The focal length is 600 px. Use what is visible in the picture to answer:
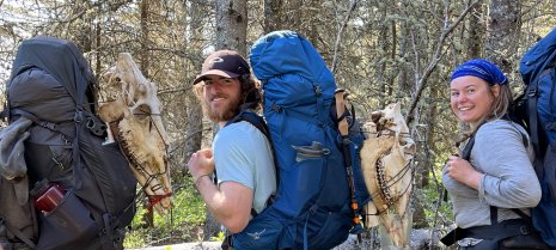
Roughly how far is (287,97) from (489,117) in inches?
40.3

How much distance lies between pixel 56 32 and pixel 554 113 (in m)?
7.56

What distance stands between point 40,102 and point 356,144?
1479 millimetres

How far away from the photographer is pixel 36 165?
8.06ft

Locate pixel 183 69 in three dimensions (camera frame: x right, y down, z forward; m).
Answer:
(-1.61, -0.93, 10.22)

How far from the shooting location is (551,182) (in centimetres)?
275

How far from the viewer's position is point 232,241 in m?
2.78

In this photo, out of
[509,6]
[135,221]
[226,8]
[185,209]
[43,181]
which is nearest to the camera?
[43,181]

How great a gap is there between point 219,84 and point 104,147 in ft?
2.08

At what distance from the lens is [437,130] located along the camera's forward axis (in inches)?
279

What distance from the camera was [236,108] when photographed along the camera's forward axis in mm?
2950

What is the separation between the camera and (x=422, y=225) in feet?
24.7

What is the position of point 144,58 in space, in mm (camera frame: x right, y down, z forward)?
(-2254, -1122, 10069)

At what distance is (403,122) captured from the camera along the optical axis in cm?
304

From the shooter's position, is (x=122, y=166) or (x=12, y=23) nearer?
(x=122, y=166)

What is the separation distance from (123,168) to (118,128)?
0.20 meters

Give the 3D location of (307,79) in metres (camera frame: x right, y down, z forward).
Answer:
(0.14, -0.21, 2.80)

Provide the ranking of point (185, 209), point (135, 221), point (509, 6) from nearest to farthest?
point (509, 6) < point (135, 221) < point (185, 209)

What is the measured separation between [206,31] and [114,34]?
2.06 metres

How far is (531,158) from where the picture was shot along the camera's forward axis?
2.83 m

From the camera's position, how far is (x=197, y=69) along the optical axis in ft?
31.8

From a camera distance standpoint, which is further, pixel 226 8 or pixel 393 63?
pixel 226 8

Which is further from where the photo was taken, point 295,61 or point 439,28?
point 439,28
